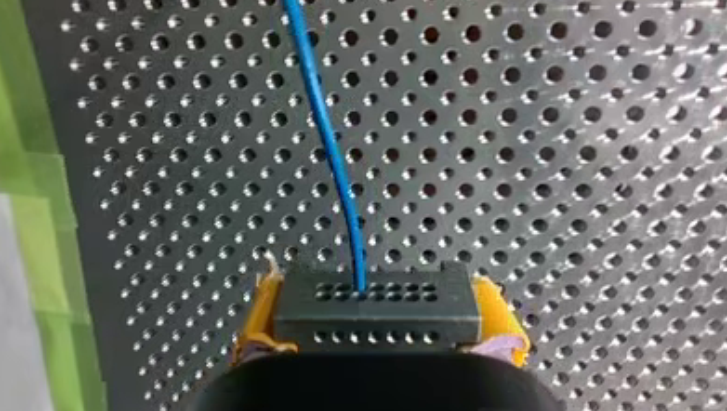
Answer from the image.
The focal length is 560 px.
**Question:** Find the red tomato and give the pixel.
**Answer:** not found

